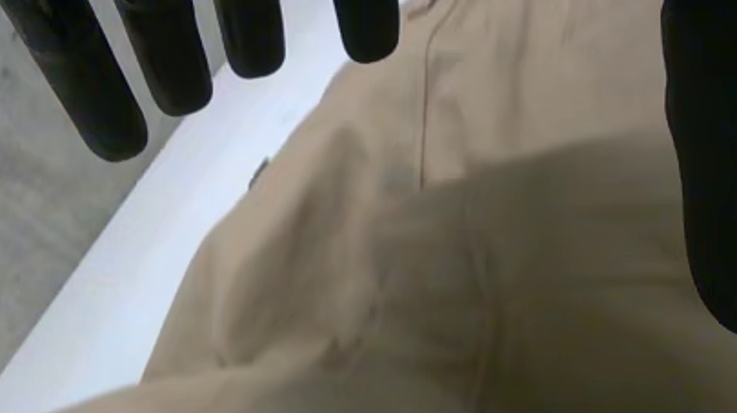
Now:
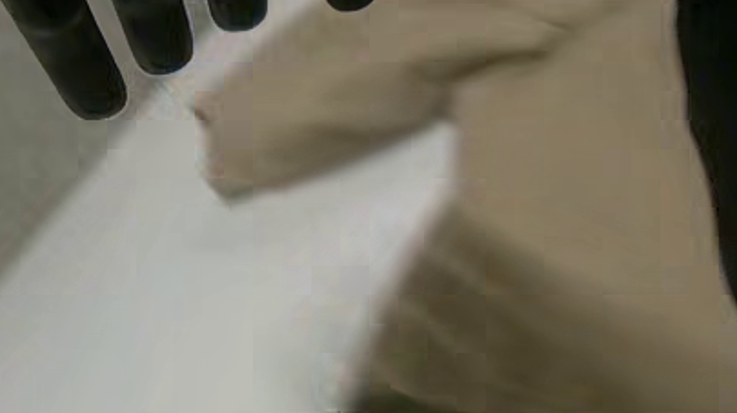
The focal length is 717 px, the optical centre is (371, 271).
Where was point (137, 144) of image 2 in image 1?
[21, 380]
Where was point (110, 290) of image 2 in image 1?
out of view
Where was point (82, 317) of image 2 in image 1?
out of view
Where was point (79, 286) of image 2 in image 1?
out of view
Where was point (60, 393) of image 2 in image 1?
out of view
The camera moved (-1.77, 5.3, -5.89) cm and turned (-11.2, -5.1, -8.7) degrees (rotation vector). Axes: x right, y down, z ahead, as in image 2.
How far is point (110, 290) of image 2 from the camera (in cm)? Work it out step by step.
In image 1: out of view, so can't triangulate
Estimated depth ≈ 56.3 cm
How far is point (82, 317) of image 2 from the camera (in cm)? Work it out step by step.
In image 1: out of view, so can't triangulate
Estimated depth ≈ 56.5 cm
